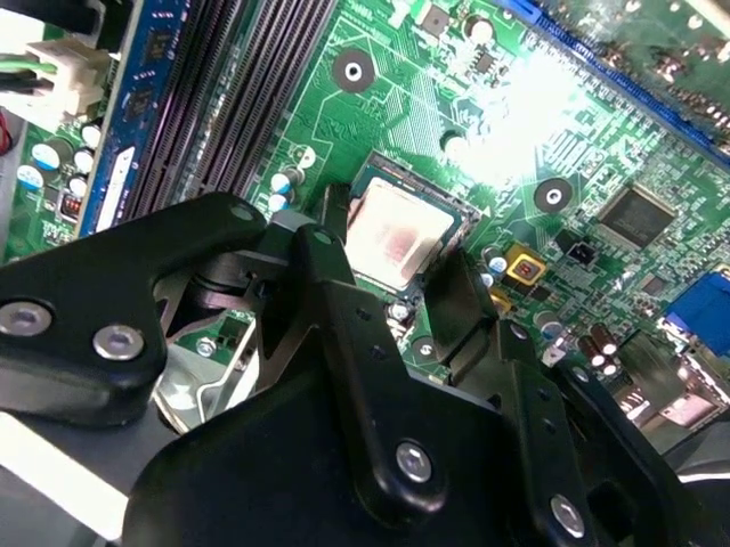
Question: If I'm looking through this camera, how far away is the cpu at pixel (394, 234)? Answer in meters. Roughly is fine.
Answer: 0.15m

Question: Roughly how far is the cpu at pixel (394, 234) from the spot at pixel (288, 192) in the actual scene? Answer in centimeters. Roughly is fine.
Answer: 4cm

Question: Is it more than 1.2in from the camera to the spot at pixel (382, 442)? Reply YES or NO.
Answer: YES

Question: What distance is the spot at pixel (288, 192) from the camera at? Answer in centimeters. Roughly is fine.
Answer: 14cm

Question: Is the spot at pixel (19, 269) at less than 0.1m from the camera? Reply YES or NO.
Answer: YES

